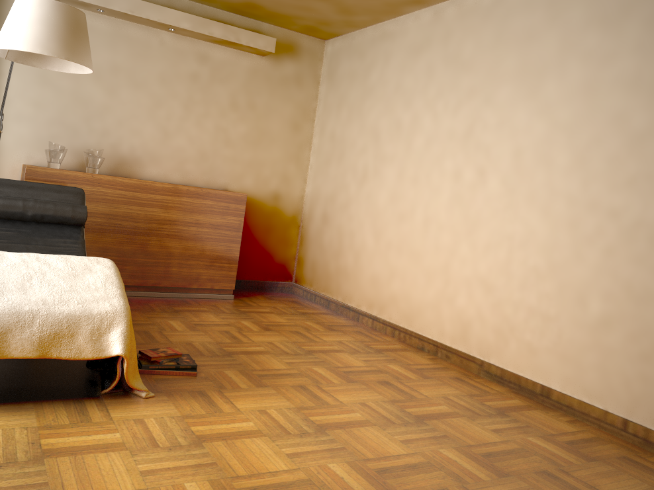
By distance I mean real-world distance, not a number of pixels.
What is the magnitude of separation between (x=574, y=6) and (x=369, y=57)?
6.62 feet

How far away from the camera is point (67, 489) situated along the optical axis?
1.75 meters

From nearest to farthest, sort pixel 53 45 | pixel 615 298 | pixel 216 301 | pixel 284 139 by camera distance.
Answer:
pixel 53 45 < pixel 615 298 < pixel 216 301 < pixel 284 139

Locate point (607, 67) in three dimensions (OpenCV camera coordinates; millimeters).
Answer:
(1466, -924, 2992)

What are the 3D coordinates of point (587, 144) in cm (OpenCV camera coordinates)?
(138, -53, 307)

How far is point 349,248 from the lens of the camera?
16.2 feet

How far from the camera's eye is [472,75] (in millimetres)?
3832

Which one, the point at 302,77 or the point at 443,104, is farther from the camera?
the point at 302,77

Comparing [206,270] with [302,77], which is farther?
[302,77]

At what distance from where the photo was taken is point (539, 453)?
2.52 m

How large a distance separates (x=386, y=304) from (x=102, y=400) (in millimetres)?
2448

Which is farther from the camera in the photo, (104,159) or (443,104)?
(104,159)

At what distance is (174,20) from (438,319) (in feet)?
10.2

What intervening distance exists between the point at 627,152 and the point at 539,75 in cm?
76

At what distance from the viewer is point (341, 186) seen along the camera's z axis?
512 centimetres

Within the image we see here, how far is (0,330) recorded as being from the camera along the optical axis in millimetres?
2201

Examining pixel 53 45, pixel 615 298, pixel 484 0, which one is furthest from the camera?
pixel 484 0

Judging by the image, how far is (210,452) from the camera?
2113mm

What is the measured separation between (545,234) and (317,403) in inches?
62.0

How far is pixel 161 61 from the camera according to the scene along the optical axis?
15.7 feet

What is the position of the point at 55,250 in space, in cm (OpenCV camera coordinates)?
(-157, 3, 338)

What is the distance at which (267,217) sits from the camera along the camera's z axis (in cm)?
550

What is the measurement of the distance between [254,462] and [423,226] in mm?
2437
